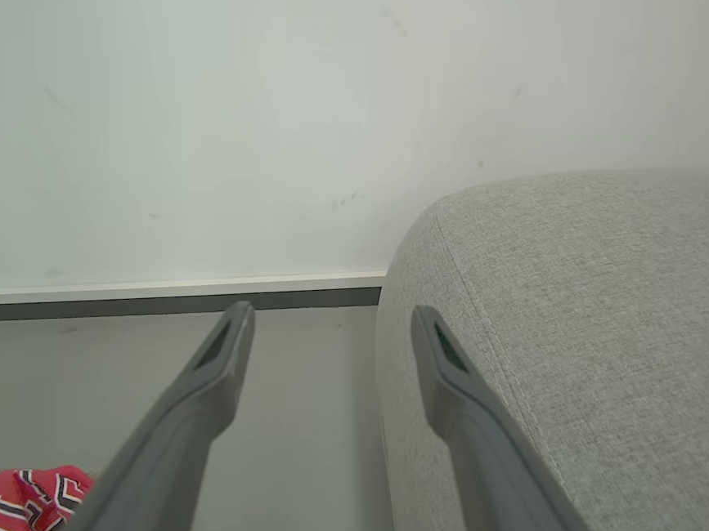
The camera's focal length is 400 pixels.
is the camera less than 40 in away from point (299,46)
Yep.
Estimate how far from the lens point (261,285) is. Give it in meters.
0.67 m.
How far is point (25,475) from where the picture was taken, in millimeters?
283 mm.
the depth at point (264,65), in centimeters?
49 cm.
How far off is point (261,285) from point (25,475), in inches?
16 in.
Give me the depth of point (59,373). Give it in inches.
23 in.
